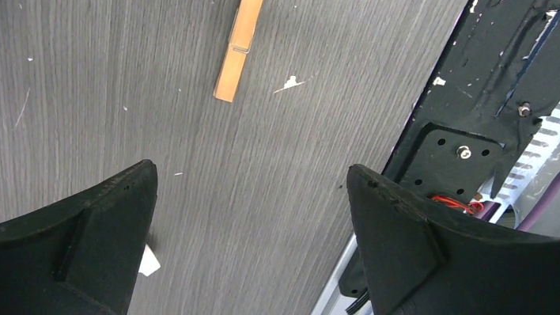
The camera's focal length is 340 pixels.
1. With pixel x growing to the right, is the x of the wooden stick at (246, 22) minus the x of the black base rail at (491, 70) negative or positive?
negative
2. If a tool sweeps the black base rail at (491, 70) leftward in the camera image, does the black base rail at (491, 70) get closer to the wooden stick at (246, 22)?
yes
